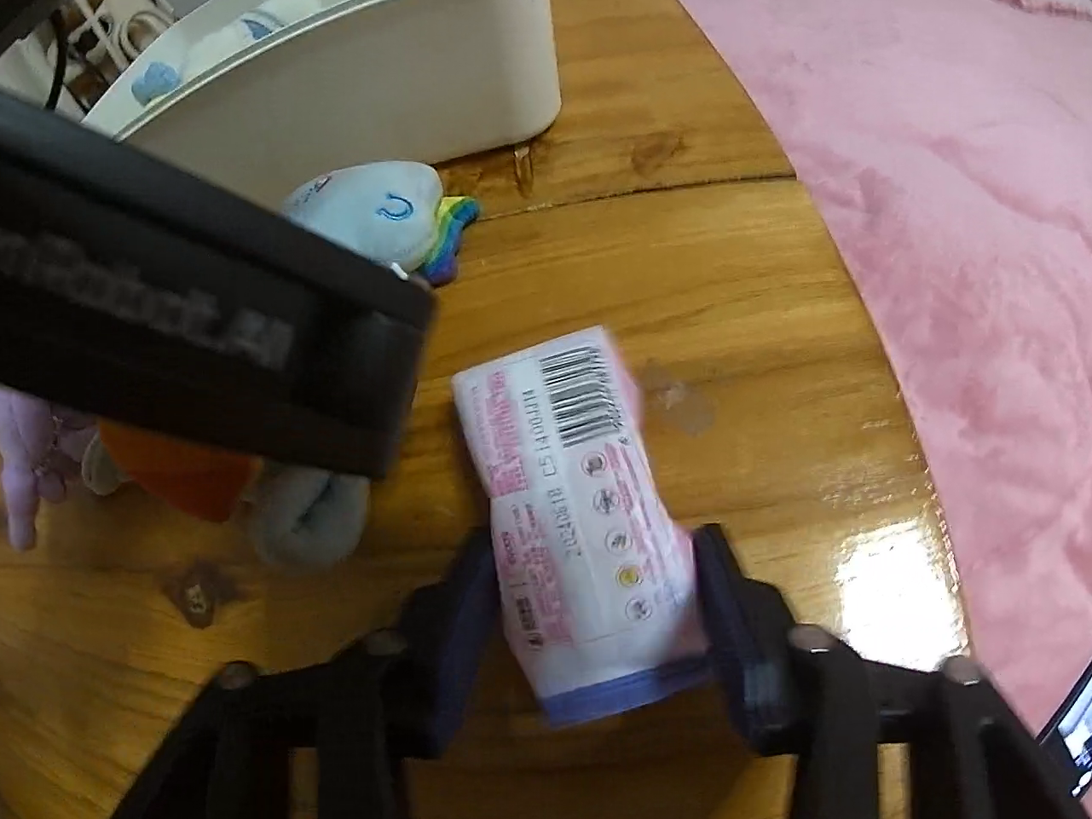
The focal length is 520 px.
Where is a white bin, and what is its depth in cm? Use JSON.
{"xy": [427, 58], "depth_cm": 14.6}
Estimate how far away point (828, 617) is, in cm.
10.4
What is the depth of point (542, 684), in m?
0.098
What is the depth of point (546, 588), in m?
0.104
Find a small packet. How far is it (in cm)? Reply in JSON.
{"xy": [592, 562], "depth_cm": 10.5}
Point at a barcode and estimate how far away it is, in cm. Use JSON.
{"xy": [579, 384], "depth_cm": 12.5}
